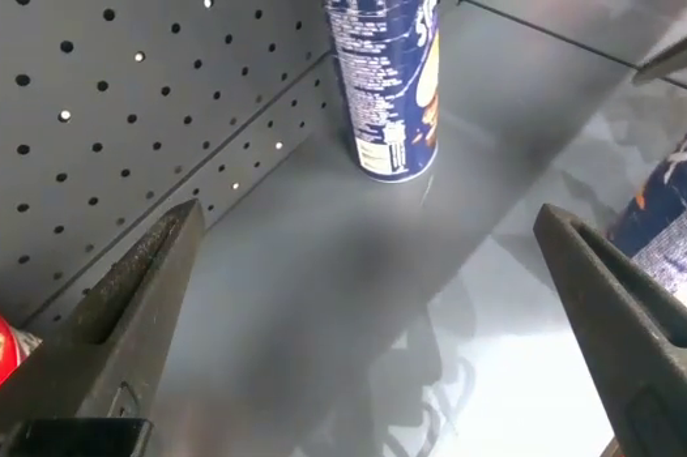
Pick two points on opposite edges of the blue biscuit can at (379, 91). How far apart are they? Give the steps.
Actual size ≈ 5.6 cm
Endpoints: (342, 91), (436, 91)
Size in pixels = 436 - 342 = 94 px
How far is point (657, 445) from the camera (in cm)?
7.5
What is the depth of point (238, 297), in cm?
30.3
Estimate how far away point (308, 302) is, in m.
0.29
